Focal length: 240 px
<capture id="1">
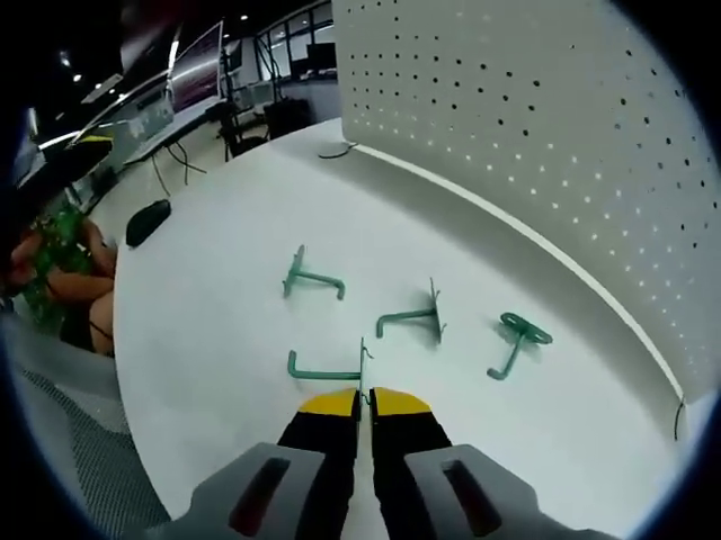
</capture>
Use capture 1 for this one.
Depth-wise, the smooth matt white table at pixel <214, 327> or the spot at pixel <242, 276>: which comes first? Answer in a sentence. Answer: The smooth matt white table at pixel <214, 327> sits closer.
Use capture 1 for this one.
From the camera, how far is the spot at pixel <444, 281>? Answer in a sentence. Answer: It's 17.9 cm away.
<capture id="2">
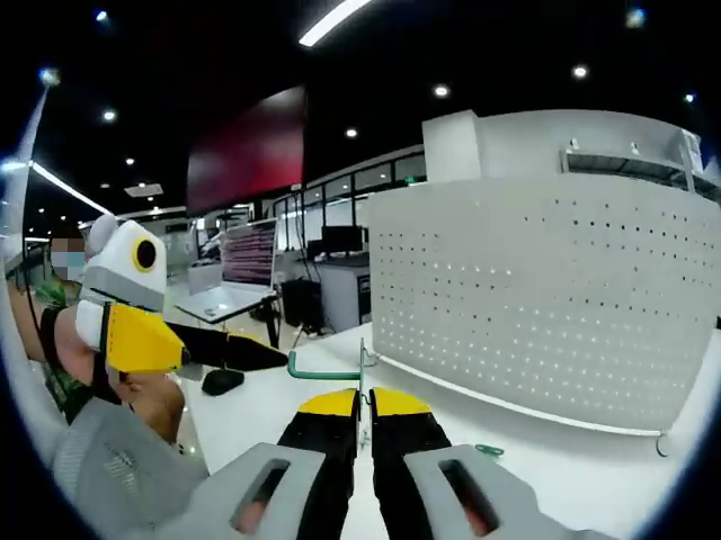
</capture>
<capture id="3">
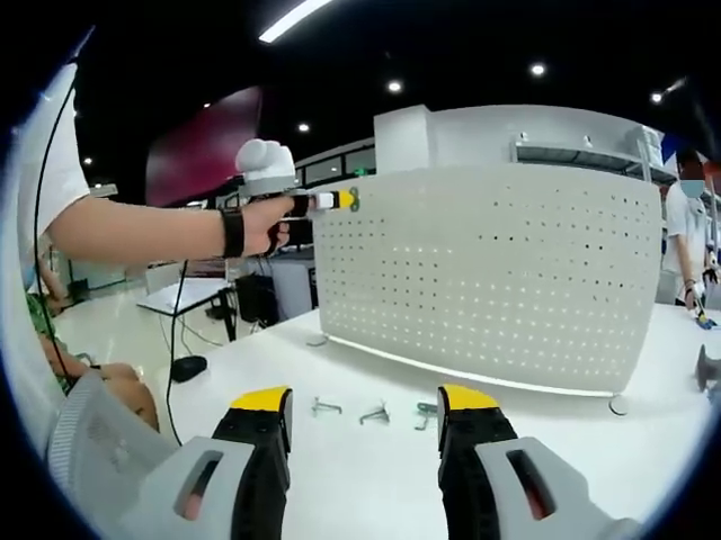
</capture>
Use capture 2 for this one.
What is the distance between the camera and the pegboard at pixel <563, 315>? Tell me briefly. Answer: Looks like 24.3 cm.
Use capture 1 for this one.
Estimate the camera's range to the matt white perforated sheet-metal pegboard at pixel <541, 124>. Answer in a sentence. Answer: I'd estimate 12.8 cm.
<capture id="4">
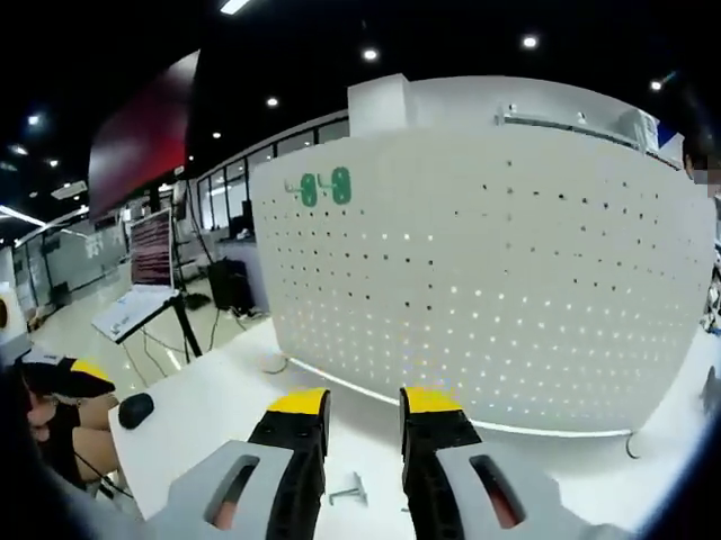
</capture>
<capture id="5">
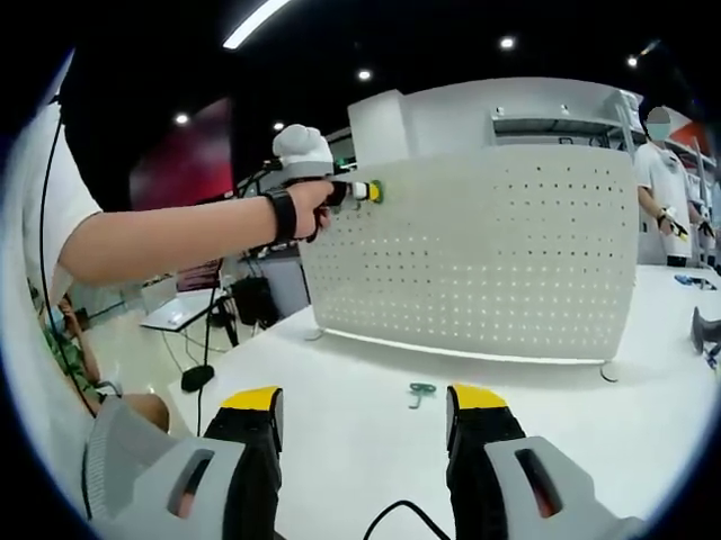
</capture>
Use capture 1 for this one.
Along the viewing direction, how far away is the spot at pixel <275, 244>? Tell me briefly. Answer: 21.3 cm.
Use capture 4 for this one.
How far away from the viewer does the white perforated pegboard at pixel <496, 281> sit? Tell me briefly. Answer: Roughly 20.6 cm.
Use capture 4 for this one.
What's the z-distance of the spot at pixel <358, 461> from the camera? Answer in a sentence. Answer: I'd estimate 23.6 cm.
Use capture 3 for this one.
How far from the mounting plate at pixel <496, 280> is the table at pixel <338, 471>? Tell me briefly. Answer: approx 35.1 cm
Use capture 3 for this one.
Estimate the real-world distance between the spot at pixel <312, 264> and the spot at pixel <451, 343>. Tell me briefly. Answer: Close to 208.5 cm.
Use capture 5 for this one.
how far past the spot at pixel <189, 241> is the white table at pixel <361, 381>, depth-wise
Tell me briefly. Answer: 23.2 cm.
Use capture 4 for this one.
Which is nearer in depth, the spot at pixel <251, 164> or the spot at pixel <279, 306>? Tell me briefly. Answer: Going with the spot at pixel <279, 306>.
